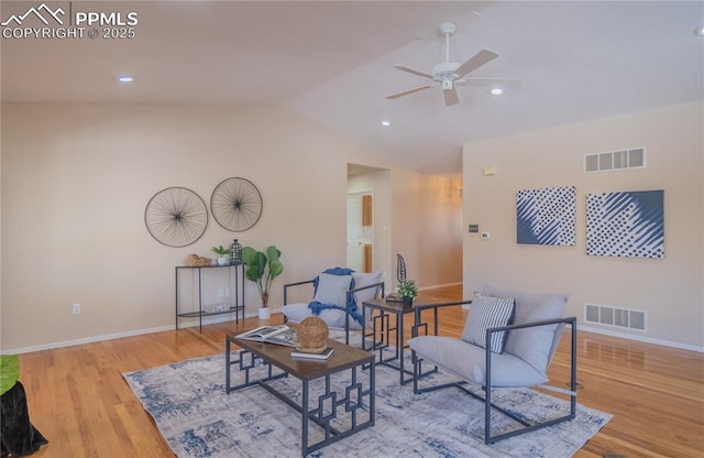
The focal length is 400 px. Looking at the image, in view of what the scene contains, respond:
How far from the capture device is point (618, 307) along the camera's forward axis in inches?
181

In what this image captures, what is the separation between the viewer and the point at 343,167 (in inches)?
262

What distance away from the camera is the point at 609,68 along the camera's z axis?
3.70 m

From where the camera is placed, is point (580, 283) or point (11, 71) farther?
point (580, 283)

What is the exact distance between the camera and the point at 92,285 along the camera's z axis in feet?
14.8

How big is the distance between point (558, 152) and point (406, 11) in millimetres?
3086

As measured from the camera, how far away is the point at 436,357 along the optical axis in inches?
107

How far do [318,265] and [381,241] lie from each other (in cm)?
166

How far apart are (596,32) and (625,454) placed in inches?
120

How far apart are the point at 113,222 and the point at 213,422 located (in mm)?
3037

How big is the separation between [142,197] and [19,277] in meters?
1.44

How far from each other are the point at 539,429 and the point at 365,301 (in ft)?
6.13

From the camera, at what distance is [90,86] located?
377cm

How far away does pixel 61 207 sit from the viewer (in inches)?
169

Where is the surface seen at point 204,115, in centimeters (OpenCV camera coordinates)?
(-195, -150, 524)

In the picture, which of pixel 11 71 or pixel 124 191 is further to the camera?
pixel 124 191

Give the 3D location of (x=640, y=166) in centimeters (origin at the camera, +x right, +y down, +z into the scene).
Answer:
(320, -69, 440)

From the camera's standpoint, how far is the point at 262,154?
576 cm

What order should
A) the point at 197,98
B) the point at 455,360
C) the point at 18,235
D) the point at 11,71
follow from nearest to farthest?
the point at 455,360 → the point at 11,71 → the point at 18,235 → the point at 197,98

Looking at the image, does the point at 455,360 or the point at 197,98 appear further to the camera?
the point at 197,98

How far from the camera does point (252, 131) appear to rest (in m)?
5.66

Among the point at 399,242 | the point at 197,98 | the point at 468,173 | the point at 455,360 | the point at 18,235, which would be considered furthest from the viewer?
the point at 399,242

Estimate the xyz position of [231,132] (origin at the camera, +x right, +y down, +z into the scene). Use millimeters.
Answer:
(-1661, -1327, 5473)
